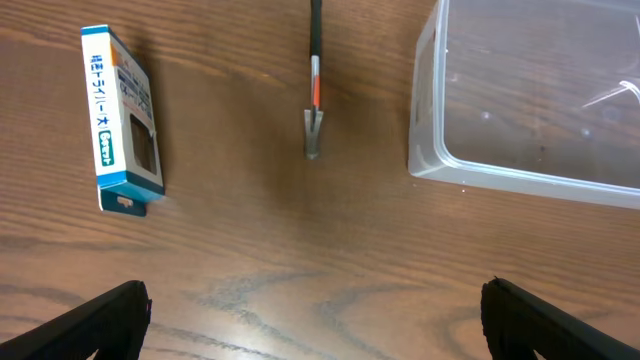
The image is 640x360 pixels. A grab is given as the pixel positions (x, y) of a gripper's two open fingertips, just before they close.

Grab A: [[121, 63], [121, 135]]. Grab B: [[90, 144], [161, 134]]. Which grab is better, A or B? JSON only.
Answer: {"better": "B", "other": "too_narrow"}

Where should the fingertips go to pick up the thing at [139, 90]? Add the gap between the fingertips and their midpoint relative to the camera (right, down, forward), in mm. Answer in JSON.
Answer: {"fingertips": [[79, 130], [168, 122]], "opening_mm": 72, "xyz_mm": [-167, -46, 272]}

